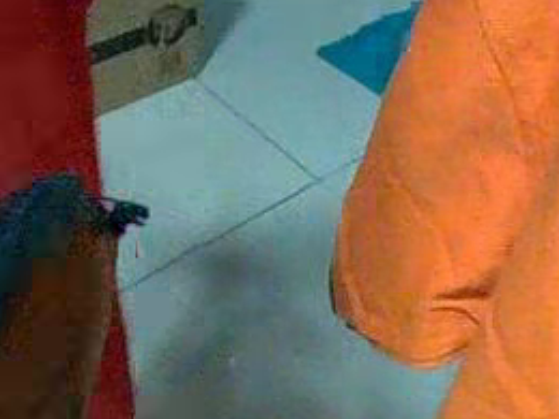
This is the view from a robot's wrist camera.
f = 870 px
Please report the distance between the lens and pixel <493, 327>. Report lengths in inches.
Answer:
approx. 12.8 in
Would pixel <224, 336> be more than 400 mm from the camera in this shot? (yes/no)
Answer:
yes
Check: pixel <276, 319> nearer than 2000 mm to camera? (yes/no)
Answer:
yes
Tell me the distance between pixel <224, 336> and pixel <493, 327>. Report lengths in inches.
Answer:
approx. 25.8 in
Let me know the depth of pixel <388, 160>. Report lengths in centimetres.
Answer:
approx. 34.7 cm
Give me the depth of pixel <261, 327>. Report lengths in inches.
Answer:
approx. 38.0 in
